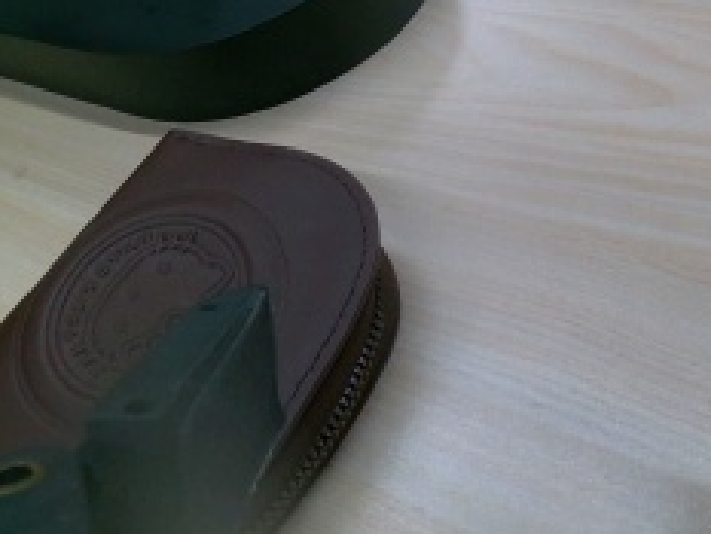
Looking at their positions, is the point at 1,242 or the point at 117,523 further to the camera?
the point at 1,242

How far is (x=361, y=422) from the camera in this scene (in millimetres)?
158

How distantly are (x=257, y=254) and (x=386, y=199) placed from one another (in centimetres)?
5.2

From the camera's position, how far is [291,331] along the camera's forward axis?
5.65 inches

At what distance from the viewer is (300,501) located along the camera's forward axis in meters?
0.149

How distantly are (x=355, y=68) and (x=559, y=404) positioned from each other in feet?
0.461

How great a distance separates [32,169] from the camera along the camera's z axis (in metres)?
0.254

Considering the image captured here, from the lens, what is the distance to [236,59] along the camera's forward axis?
21.7 centimetres

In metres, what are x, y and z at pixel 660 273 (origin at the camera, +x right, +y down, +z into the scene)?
(0.075, 0.001, 0.154)

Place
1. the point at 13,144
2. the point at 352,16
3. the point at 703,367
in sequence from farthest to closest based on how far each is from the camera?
the point at 13,144 > the point at 352,16 > the point at 703,367

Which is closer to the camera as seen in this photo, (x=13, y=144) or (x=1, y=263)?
(x=1, y=263)

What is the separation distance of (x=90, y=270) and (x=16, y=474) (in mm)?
108

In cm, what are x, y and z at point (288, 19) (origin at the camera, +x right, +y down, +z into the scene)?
(-2.0, -7.6, 21.0)

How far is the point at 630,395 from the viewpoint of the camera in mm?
140

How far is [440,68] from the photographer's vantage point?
0.719 ft

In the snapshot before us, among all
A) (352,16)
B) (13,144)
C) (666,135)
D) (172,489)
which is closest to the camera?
(172,489)

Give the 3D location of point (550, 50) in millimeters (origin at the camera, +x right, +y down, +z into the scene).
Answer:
(63, -70, 208)

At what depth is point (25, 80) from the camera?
28.4 cm

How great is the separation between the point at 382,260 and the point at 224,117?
0.102 m

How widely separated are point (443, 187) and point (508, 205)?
20 millimetres

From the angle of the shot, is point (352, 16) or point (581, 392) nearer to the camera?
point (581, 392)

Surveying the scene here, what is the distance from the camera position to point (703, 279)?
149mm

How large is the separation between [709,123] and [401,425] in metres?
0.118
